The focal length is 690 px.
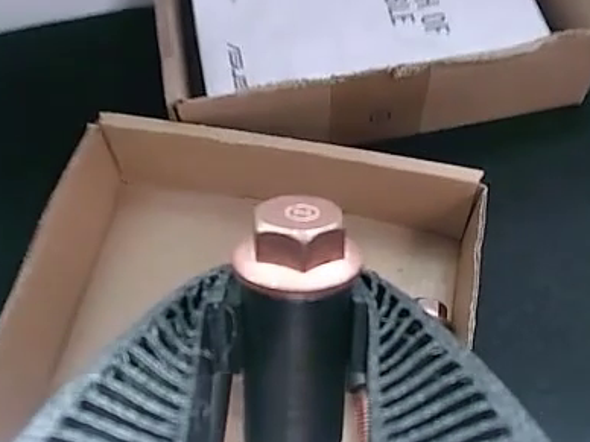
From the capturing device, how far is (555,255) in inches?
11.24

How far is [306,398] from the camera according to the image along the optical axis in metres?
0.126

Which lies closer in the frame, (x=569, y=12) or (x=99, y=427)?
(x=99, y=427)

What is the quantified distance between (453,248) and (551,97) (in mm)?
87

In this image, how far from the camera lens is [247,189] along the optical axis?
29.6 cm

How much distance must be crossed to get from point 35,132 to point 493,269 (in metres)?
0.221

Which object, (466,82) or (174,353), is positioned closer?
(174,353)

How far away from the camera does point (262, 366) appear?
0.124 m

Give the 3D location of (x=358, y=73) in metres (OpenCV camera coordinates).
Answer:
(0.025, -0.059, 0.272)

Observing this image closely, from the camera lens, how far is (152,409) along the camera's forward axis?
0.312 ft

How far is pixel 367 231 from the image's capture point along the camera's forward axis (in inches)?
11.52

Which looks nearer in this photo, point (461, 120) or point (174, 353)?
point (174, 353)

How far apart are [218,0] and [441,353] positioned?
0.243 meters

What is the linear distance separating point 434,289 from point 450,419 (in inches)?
7.45

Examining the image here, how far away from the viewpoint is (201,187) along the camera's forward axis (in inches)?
11.87

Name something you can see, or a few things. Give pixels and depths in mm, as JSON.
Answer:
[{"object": "open cardboard box", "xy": [289, 161], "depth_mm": 273}]

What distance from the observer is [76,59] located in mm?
352

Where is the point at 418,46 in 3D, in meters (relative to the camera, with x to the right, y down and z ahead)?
(0.053, -0.074, 0.288)
